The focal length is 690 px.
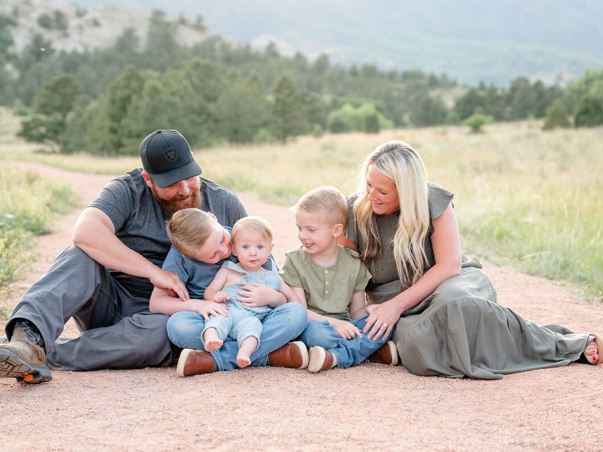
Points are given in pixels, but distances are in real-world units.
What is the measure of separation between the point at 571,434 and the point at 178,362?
2.15 meters

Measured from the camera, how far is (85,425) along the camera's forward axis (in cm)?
309

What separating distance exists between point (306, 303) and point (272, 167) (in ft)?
48.3

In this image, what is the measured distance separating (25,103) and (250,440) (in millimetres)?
83249

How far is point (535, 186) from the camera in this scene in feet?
40.4

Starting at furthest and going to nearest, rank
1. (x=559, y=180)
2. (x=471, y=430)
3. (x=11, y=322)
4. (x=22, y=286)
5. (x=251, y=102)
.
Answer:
(x=251, y=102)
(x=559, y=180)
(x=22, y=286)
(x=11, y=322)
(x=471, y=430)

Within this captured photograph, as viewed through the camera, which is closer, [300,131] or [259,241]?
[259,241]

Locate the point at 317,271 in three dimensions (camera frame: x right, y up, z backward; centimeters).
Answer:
(10, -29, -436)

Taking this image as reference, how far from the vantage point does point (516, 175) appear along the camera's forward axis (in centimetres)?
1439

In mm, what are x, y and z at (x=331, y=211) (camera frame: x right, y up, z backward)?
(187, 89, -4234)

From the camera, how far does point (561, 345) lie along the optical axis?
4.23 meters

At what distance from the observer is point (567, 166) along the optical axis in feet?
52.3

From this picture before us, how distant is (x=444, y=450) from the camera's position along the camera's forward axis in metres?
2.87

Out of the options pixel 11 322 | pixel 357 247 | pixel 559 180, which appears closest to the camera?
pixel 11 322

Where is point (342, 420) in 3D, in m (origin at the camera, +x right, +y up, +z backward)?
(0.19, -0.90, -3.19)

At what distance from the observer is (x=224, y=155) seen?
2640 centimetres

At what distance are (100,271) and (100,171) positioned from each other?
69.7ft

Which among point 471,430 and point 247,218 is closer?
point 471,430

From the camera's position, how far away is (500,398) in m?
3.58

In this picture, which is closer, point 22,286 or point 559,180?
point 22,286

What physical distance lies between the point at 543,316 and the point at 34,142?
174 ft

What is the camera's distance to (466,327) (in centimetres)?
401

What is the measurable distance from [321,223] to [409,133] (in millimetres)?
35538
